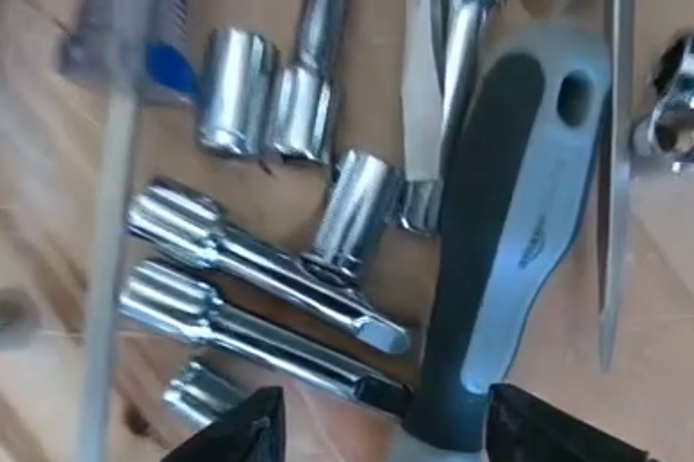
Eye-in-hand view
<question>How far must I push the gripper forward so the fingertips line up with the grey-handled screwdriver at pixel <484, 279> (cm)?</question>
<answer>1.8 cm from the fingertips.</answer>
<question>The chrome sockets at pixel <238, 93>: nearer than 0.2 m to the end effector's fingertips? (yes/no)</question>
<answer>Yes</answer>
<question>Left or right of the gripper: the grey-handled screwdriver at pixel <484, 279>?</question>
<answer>Right.</answer>
